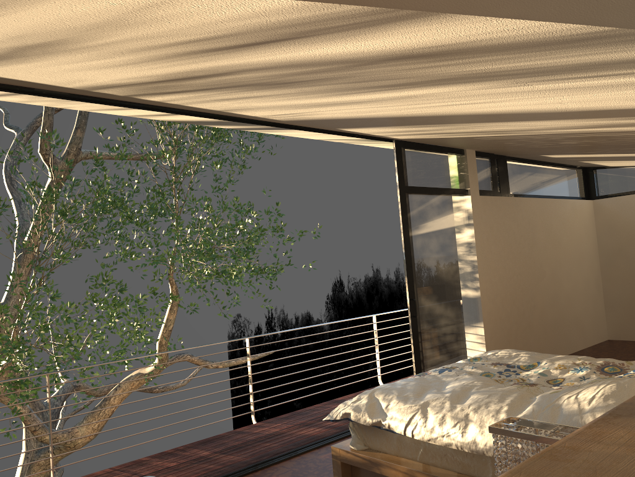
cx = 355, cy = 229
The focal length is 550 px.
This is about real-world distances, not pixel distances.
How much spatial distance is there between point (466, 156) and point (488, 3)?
4254 millimetres

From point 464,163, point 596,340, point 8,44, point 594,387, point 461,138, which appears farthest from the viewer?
point 596,340

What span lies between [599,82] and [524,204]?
406cm

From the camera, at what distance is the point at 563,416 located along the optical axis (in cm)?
243

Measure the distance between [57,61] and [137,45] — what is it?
1.79ft

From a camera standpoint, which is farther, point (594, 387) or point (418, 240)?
point (418, 240)

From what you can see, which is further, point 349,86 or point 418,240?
point 418,240

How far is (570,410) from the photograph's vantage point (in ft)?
8.02

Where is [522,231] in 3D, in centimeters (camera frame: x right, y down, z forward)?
(196, 2, 643)

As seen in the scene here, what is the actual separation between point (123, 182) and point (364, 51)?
238 inches

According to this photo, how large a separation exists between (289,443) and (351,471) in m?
1.09

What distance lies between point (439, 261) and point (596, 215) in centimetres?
360

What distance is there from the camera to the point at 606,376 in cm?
317

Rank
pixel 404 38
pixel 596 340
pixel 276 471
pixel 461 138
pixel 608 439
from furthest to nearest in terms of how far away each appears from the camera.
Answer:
pixel 596 340
pixel 461 138
pixel 276 471
pixel 404 38
pixel 608 439

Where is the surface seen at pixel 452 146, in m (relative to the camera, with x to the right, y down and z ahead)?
(0.99, -0.85, 5.63)

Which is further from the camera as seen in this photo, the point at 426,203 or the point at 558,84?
the point at 426,203

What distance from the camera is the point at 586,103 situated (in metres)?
3.10

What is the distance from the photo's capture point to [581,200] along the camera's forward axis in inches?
299

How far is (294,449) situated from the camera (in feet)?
13.5

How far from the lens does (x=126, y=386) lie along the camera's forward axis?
10.4 m

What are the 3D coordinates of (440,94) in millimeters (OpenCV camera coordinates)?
(456, -731, 2945)

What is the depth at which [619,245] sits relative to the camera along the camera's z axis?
24.8ft

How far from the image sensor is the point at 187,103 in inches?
135
